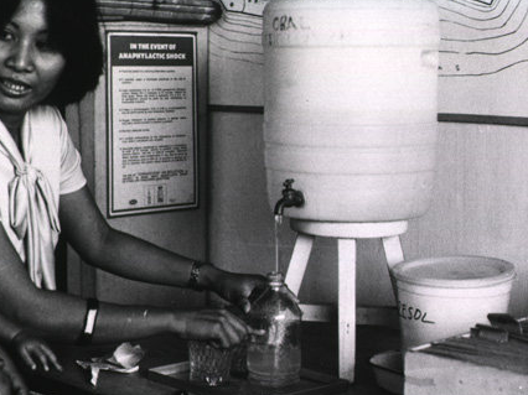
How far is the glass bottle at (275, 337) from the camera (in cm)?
230.1
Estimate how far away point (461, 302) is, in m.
2.10
